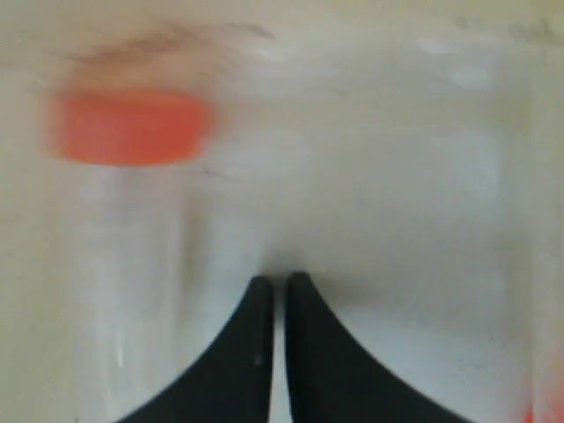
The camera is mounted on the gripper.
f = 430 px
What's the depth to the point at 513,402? about 0.118 m
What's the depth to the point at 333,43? about 0.106 m
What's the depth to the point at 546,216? about 0.105 m
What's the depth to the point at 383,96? about 0.107 m
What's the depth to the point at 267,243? about 0.122 m
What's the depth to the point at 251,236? about 0.122 m
